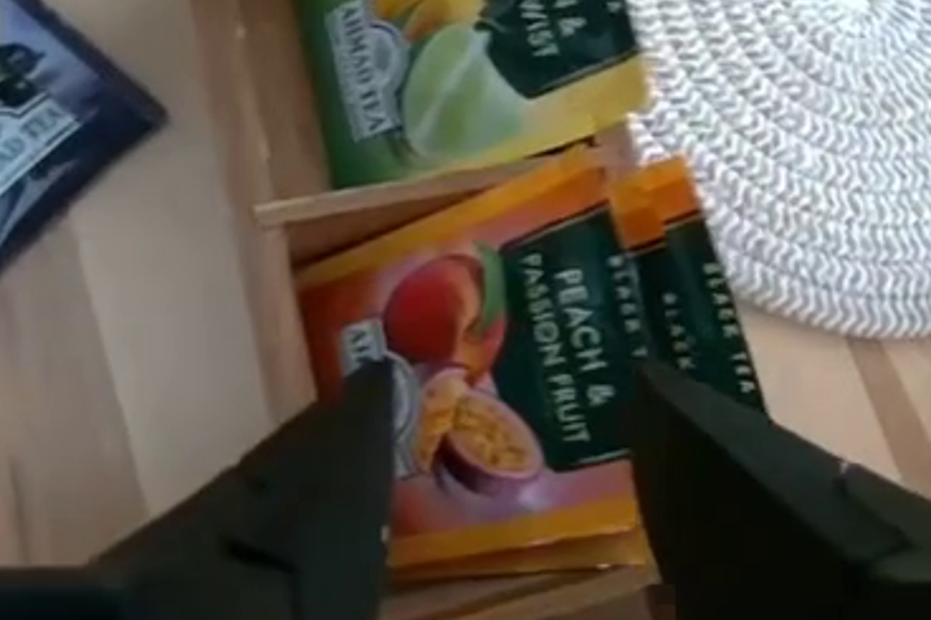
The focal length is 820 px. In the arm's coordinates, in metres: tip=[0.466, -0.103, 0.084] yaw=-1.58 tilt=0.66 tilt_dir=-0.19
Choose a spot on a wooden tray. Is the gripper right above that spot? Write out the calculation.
Wooden tray: at (223, 99)
Where the gripper would land: (468, 423)
Error right in the picture: about -0.049 m
Error up in the picture: about 0.057 m
Picture right, in the arm's axes = (cos(yaw), sin(yaw)) = (cos(-1.58), sin(-1.58)) = (-0.009, -1.000)
Picture up, in the arm's axes = (-sin(yaw), cos(yaw)) = (1.000, -0.009)
Move = error right * picture right + error up * picture up = -0.049 * (-0.009, -1.000) + 0.057 * (1.000, -0.009) = (0.057, 0.048) m
Target = tip + move = (0.466, -0.103) + (0.057, 0.048) = (0.523, -0.055) m
Distance to move = sqrt(0.057^2 + 0.048^2) = 0.075 m
Lined up (within 0.02 m)? 0.075 >= 0.02, so no
